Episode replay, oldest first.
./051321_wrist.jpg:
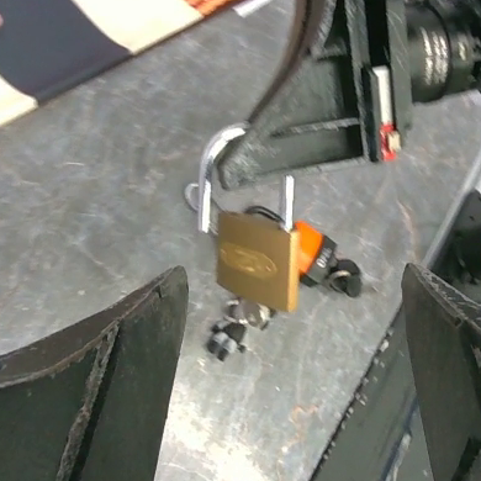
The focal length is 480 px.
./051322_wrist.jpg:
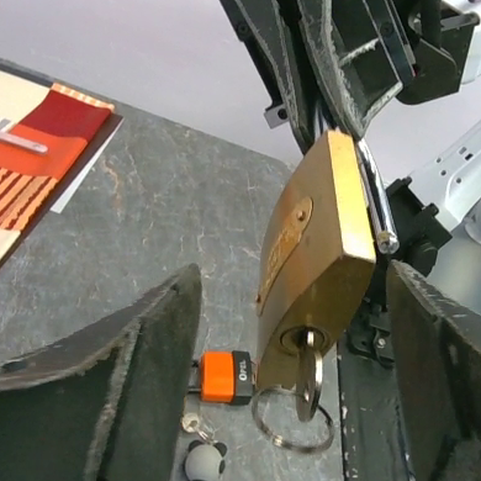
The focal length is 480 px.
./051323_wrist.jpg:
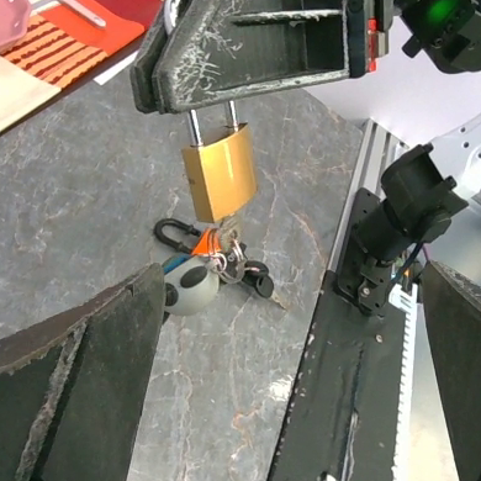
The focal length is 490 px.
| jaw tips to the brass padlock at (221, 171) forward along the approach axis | 0.031 meters |
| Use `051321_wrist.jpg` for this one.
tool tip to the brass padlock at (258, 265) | 0.147 meters |
